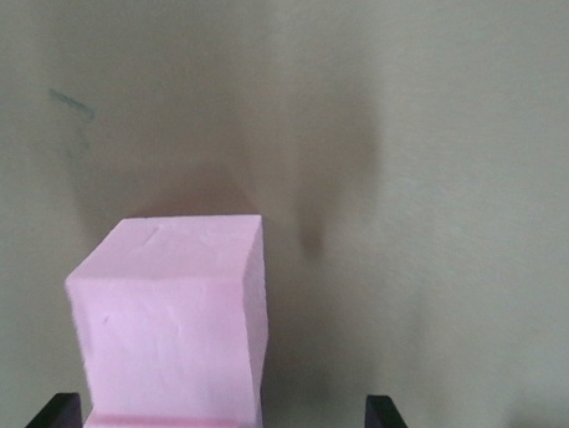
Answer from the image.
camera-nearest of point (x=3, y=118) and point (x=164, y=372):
point (x=164, y=372)
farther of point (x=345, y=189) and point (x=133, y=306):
point (x=345, y=189)
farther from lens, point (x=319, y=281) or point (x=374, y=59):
point (x=319, y=281)
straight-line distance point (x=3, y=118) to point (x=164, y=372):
5.0 inches
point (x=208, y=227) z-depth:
7.8 inches
